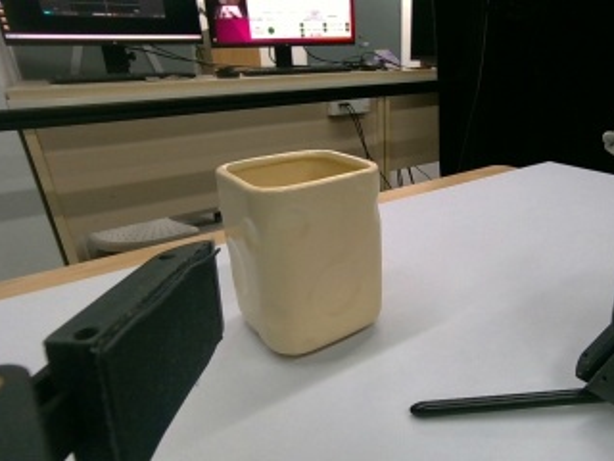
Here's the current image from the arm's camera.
Q: is the cup at (298,196) too wide for a gripper opening of 5 cm?
A: yep
Q: If the monitor at (279,24) is the reference, is the cup at (298,196) closer to the camera or farther away?
A: closer
Q: The cup at (298,196) doesn't move. Which direction in the frame, up or down, does the monitor at (279,24) have to travel to reach it?
A: down
